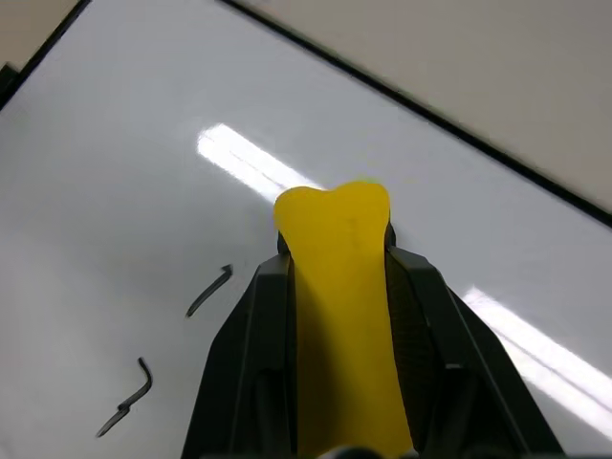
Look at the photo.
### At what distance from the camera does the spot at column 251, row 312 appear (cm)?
7.0

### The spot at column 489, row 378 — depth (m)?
0.060

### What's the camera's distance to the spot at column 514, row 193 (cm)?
13.7

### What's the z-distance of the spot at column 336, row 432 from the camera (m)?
0.085

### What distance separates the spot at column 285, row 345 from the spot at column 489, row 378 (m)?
0.034

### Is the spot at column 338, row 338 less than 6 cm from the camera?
no

